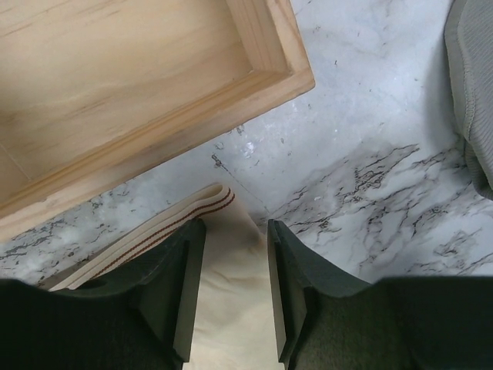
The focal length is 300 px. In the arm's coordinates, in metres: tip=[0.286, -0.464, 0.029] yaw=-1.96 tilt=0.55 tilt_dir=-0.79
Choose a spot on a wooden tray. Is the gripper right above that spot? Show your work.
Wooden tray: pixel (115, 85)
Where the gripper would land: (232, 220)
Gap right in the image ~ -0.046 m
Gap up in the image ~ 0.068 m
Image right, in the arm's axes = (cos(yaw), sin(yaw)) = (cos(-1.96), sin(-1.96)) = (-0.379, -0.925)
Image up, in the arm's axes = (-sin(yaw), cos(yaw)) = (0.925, -0.379)
Move = gap right * image right + gap up * image up = -0.046 * (-0.379, -0.925) + 0.068 * (0.925, -0.379) = (0.080, 0.017) m
New position = tip + move = (0.286, -0.464) + (0.080, 0.017) = (0.366, -0.447) m
Distance to move = sqrt(0.080**2 + 0.017**2) = 0.082 m
Lined up (within 0.02 m)? 0.082 >= 0.02, so no
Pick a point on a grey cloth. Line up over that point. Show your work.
Grey cloth: pixel (470, 23)
Where the gripper would land: (232, 220)
Gap right in the image ~ 0.111 m
Gap up in the image ~ 0.092 m
Image right, in the arm's axes = (cos(yaw), sin(yaw)) = (cos(-1.96), sin(-1.96)) = (-0.379, -0.925)
Image up, in the arm's axes = (-sin(yaw), cos(yaw)) = (0.925, -0.379)
Move = gap right * image right + gap up * image up = 0.111 * (-0.379, -0.925) + 0.092 * (0.925, -0.379) = (0.043, -0.138) m
New position = tip + move = (0.286, -0.464) + (0.043, -0.138) = (0.329, -0.602) m
Distance to move = sqrt(0.043**2 + (-0.138)**2) = 0.145 m
Already lined up (within 0.02 m)? 0.145 >= 0.02, so no
